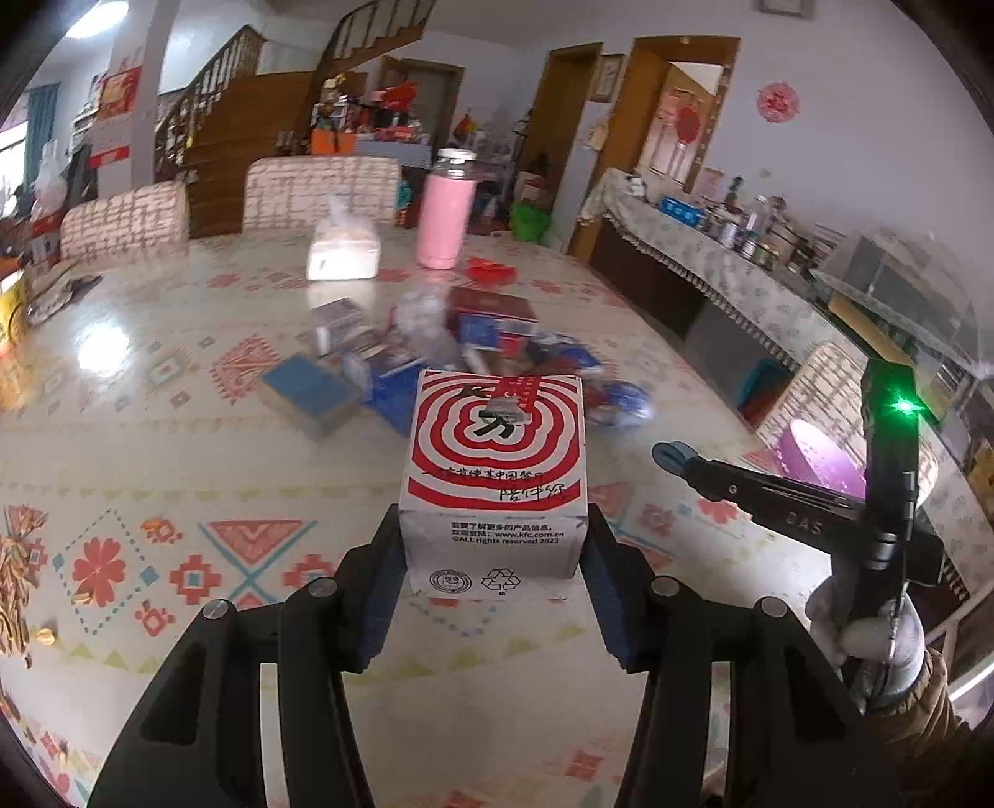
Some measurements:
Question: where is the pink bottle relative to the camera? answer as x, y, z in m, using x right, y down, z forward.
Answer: (-0.062, -0.313, 0.465)

